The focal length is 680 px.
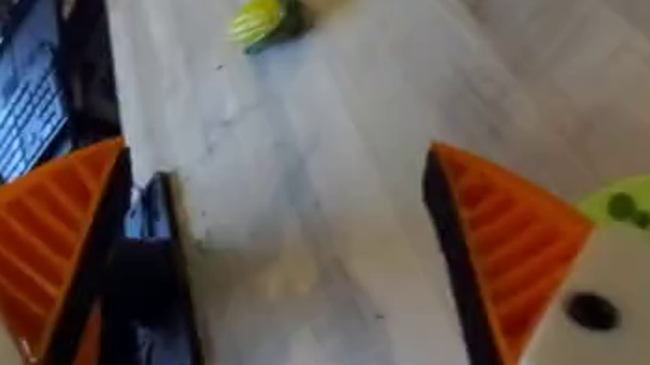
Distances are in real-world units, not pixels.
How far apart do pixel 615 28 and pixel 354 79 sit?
164 millimetres

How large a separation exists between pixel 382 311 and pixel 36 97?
805 millimetres

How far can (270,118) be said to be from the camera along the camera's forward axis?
1.599 feet

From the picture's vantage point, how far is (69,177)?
17.9cm

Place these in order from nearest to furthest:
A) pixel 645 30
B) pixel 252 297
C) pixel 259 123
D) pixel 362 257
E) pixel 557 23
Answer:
pixel 645 30, pixel 557 23, pixel 362 257, pixel 252 297, pixel 259 123

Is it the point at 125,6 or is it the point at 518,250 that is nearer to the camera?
the point at 518,250

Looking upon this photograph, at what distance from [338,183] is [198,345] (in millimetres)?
170

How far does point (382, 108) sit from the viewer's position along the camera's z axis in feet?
1.29

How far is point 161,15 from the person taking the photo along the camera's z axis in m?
0.72

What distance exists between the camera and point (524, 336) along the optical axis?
14.8 cm

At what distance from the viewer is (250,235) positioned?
1.544 feet

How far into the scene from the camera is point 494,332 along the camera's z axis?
150 mm

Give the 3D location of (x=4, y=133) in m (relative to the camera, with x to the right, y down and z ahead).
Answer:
(-0.530, -0.081, 1.082)

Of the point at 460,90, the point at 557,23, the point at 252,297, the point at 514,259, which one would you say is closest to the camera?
the point at 514,259

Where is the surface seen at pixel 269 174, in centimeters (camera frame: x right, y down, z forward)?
(-3.9, -0.6, 47.2)

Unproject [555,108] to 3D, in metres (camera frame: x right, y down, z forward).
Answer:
(0.099, -0.032, 0.306)

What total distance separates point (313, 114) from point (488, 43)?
137 mm

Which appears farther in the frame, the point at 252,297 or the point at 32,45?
the point at 32,45

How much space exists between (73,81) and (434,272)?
74.7cm

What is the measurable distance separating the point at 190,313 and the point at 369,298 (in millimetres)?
188

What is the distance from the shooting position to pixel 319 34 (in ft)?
1.53

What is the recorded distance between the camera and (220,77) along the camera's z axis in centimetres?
56.6
